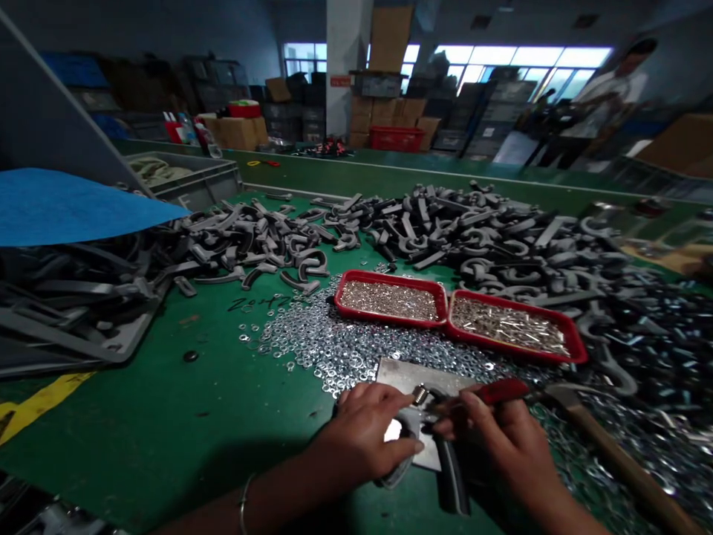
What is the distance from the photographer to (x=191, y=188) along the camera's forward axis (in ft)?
2.412

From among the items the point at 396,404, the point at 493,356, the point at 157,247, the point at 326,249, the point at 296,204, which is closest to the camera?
the point at 396,404

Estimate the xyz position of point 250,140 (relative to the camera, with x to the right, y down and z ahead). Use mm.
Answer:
(-695, -1100, 1521)

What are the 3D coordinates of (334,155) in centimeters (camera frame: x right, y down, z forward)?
(-14.9, -94.4, 150.7)

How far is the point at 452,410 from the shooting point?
10.59 inches

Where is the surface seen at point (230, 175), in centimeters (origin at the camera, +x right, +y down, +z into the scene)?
(-48.8, -47.0, 88.5)

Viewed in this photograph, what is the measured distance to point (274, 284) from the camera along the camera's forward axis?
0.508 metres

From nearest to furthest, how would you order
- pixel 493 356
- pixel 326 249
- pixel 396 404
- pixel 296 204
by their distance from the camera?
pixel 396 404, pixel 493 356, pixel 326 249, pixel 296 204

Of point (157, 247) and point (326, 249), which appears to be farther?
point (326, 249)

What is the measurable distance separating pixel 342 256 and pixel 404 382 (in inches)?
16.44

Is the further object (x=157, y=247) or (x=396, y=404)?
(x=157, y=247)

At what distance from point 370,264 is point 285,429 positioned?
45.5 cm

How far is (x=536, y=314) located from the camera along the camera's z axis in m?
0.442

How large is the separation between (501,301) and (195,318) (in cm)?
58.1

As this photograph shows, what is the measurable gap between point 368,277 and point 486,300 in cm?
22.8

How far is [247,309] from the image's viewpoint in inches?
17.48

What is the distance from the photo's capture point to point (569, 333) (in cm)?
40.4

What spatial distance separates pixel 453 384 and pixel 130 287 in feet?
1.716

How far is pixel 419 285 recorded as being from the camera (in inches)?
18.72

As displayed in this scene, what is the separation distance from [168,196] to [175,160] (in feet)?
1.028

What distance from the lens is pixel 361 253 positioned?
654 mm

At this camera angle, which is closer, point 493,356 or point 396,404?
point 396,404

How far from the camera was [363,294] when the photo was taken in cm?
46.0
